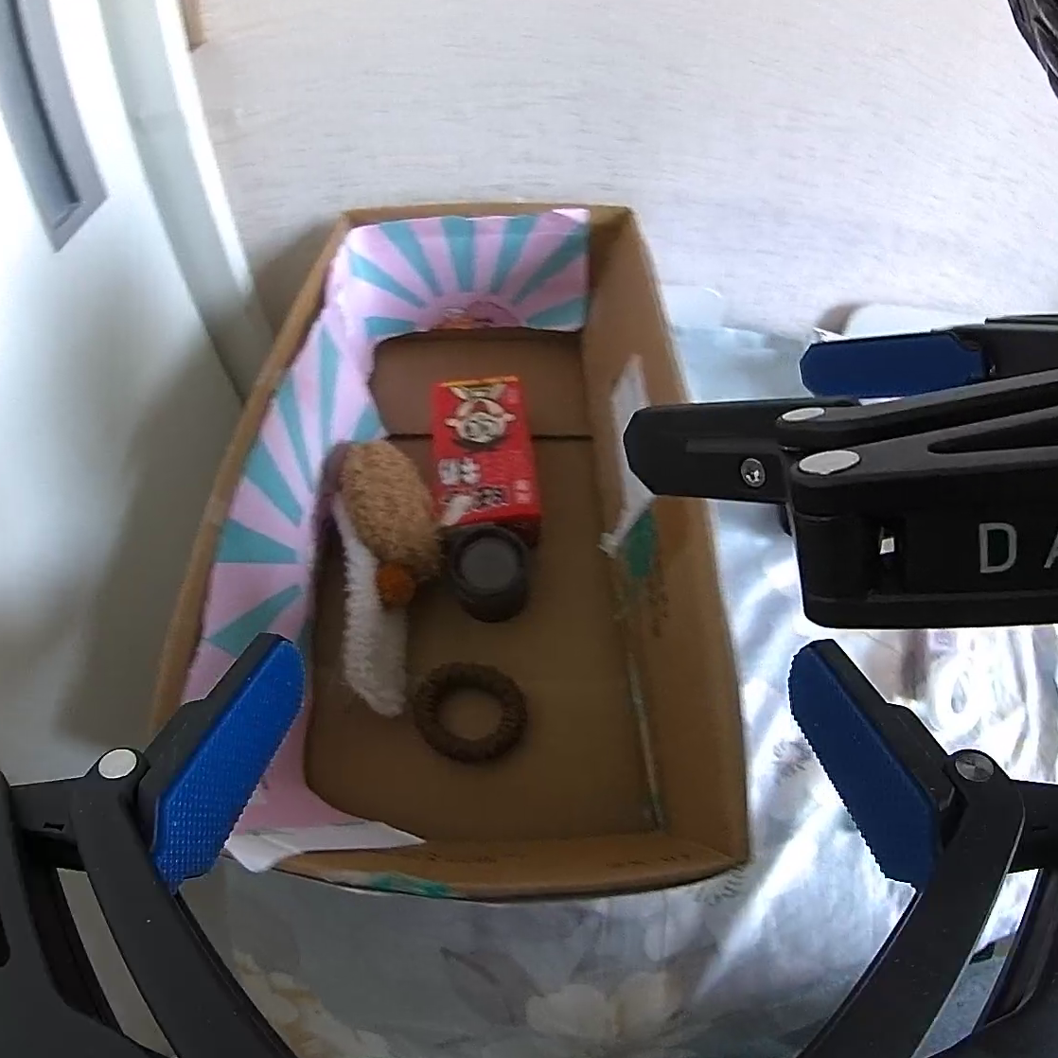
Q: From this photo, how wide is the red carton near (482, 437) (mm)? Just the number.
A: 49
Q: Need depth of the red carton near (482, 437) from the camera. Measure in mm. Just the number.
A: 291
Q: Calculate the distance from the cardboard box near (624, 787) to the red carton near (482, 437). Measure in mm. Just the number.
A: 178
